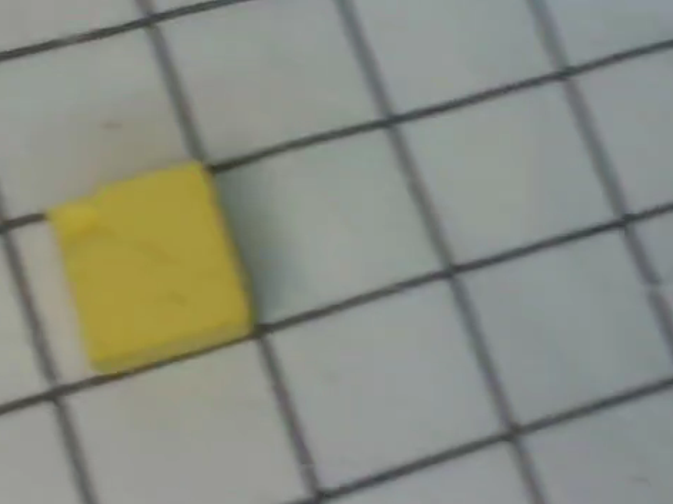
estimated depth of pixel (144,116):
31.6 centimeters.
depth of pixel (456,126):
32.7 centimeters.
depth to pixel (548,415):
31.0 centimeters.
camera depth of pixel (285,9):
32.9 centimeters.
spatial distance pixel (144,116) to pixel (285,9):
4.7 centimeters.
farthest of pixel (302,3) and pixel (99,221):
Pixel (302,3).
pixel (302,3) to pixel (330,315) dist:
8.2 centimeters.
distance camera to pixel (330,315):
30.9 centimeters.
